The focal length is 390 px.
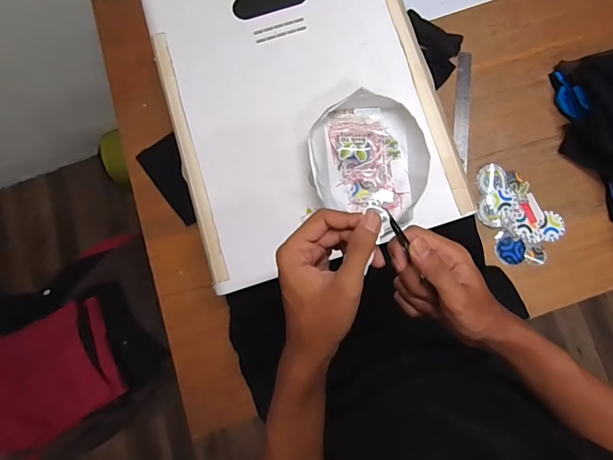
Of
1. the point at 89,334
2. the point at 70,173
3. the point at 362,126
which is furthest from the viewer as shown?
the point at 70,173

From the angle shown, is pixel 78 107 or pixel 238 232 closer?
pixel 238 232

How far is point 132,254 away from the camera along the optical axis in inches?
41.96

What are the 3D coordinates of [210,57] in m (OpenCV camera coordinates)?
(-0.149, -0.274, 0.618)

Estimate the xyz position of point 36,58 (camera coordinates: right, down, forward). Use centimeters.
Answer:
(-110.7, -72.2, 171.2)

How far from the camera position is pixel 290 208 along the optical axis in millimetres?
590

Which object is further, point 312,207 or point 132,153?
point 132,153

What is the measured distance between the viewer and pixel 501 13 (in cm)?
71.8

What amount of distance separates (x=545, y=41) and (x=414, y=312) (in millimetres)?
681

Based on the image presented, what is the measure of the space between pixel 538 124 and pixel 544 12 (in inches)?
9.59

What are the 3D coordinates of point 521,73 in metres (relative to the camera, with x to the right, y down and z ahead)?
(0.431, -0.313, 0.714)

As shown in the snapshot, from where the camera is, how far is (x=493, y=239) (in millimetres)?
701

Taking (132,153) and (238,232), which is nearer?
(238,232)

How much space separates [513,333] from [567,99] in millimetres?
563

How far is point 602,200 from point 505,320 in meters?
0.515

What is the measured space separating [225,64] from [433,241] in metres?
0.453

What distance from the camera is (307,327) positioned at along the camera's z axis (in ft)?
1.068

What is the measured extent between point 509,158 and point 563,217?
148 mm

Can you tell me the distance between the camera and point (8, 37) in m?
1.622

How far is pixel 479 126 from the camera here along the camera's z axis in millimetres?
726

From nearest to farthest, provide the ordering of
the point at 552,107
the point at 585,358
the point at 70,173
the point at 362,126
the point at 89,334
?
the point at 362,126, the point at 552,107, the point at 89,334, the point at 585,358, the point at 70,173

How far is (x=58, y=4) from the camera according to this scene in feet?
5.542

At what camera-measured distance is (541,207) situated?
693 millimetres
